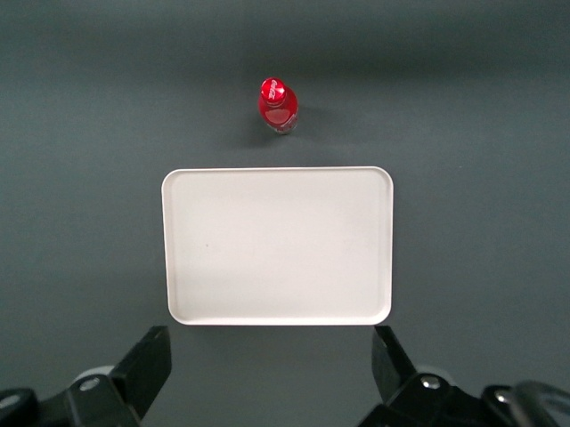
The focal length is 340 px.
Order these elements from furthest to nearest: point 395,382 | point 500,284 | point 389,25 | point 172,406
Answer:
point 172,406, point 500,284, point 389,25, point 395,382

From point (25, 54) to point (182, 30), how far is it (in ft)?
0.838

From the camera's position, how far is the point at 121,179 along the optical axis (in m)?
0.566

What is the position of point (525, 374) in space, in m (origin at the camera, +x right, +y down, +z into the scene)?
(0.413, 0.280, 0.593)

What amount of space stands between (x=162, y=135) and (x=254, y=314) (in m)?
0.335

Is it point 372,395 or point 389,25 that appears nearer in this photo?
point 389,25

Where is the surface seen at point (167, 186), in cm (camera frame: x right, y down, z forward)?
(-20.0, -4.6, 56.6)

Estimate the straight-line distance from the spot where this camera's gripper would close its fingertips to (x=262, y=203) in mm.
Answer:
419

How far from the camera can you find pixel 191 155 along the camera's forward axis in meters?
0.559

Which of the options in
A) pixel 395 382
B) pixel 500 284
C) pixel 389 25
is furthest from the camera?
pixel 500 284

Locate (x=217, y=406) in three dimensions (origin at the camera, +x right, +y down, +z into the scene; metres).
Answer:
(-0.128, 0.345, 0.611)

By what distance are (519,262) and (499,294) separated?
64 mm

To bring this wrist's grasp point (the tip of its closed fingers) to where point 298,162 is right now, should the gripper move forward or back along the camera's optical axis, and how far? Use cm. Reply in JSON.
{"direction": "forward", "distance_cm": 40.3}

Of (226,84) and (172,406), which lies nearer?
(226,84)

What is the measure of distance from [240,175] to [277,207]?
0.079 m

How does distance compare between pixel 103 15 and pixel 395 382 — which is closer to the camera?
pixel 395 382

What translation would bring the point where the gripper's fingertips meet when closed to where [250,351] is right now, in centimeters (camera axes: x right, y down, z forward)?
(-5.7, 18.8, 44.3)

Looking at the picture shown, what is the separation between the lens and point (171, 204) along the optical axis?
22.41 inches

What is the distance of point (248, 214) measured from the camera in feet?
1.865

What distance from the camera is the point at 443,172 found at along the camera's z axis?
556 mm

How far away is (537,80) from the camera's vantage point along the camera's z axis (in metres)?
0.537

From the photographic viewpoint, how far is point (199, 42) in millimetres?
538

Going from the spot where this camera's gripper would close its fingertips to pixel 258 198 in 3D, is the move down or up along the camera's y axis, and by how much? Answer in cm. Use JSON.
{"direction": "up", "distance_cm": 7.8}

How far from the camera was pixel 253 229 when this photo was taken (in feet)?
1.873

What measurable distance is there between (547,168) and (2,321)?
0.961 metres

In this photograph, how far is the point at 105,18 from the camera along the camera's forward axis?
1.756 ft

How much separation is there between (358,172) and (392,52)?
19.3 cm
